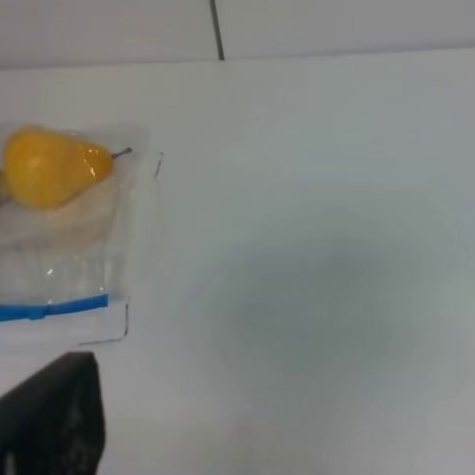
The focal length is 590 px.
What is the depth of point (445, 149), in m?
0.56
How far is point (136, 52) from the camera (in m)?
0.70
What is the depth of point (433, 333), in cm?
43.0
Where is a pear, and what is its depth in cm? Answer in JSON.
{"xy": [49, 168], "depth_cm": 51.7}
